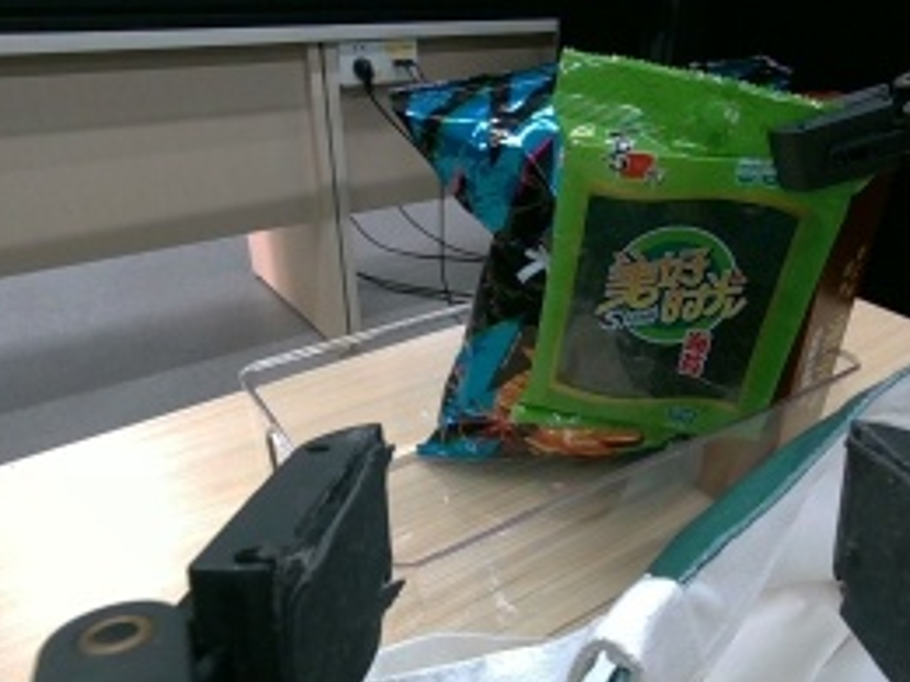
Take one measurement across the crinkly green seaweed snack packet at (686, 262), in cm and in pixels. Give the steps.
Actual span ≈ 10.6 cm
Edges: (553, 235), (814, 288)
Span in the image = √((814 − 553)² + (288 − 235)²) = 266 px
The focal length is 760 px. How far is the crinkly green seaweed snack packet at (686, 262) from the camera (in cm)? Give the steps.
Distance = focal length × actual span ÷ span in the image = 760 × 10.6 ÷ 266 = 30.3 cm
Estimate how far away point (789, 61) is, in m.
1.233
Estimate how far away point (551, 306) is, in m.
0.313
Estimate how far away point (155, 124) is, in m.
1.305
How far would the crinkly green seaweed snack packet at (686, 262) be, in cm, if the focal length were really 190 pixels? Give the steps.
Distance = focal length × actual span ÷ span in the image = 190 × 10.6 ÷ 266 = 7.6 cm
